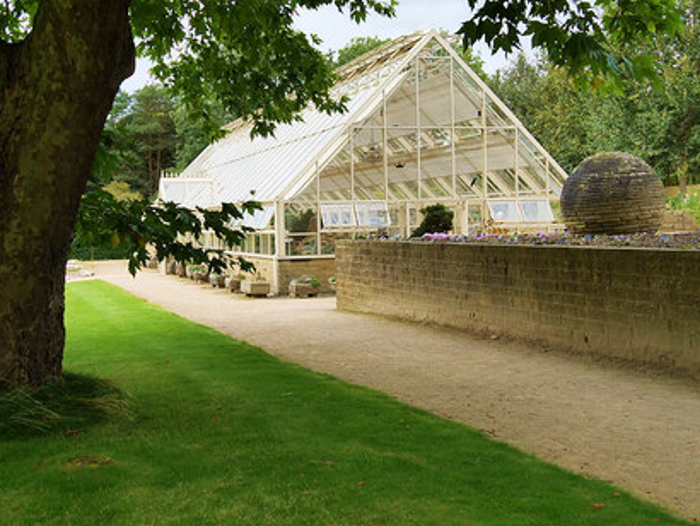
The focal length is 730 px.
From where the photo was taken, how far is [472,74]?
2138cm

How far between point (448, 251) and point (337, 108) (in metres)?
3.27

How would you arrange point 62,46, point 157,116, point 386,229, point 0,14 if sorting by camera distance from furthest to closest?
point 157,116 > point 386,229 > point 0,14 > point 62,46

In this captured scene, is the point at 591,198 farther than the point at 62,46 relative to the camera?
Yes

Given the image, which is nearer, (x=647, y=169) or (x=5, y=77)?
(x=5, y=77)

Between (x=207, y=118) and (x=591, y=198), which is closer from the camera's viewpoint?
(x=207, y=118)

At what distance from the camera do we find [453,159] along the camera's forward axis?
2197cm

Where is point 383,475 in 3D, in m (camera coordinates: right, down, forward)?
(0.20, 1.33, 4.70)

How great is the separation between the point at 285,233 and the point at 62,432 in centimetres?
1488

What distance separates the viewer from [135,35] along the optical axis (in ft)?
29.5

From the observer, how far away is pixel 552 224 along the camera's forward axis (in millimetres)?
22001

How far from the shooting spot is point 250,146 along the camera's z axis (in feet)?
89.4

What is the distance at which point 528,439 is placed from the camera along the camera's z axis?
601 cm

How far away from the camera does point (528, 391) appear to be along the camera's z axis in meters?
7.76

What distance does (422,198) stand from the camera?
75.0 feet

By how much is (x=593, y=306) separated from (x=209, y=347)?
5.23m

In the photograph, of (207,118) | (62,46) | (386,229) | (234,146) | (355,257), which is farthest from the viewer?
(234,146)

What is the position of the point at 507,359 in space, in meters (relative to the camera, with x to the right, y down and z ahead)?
(1.99, 1.21, 9.56)

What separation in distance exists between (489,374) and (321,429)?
3.30 metres

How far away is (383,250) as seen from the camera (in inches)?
567

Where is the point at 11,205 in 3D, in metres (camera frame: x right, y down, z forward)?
(-2.61, -0.44, 5.42)

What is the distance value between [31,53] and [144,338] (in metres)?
6.83

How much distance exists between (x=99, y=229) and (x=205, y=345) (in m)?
4.68
